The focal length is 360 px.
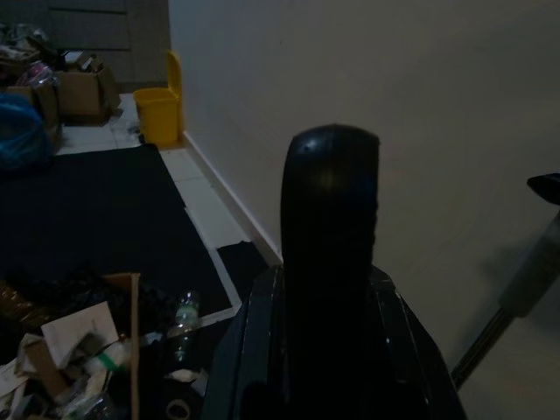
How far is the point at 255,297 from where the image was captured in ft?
0.261

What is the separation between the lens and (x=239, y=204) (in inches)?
54.35

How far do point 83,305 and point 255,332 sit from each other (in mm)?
911

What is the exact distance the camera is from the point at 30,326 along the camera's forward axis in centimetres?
77.3

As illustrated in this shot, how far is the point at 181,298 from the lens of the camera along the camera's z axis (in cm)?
106.0

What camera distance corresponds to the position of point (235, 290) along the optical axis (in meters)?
1.135

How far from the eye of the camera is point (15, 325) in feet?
2.501

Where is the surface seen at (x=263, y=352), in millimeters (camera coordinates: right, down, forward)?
(-3, 27, 65)

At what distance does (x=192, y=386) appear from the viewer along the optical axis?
2.836ft

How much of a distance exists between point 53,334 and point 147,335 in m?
0.239

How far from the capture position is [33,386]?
2.414 feet

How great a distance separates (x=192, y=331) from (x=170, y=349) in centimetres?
7.4

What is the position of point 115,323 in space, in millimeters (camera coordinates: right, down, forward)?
(-405, 281, 859)

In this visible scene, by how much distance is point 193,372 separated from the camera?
891mm

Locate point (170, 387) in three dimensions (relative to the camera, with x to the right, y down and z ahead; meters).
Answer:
(-0.271, 0.435, 0.857)

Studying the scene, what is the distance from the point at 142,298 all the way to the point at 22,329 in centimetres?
30.4

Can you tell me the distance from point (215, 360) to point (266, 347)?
1.0 centimetres
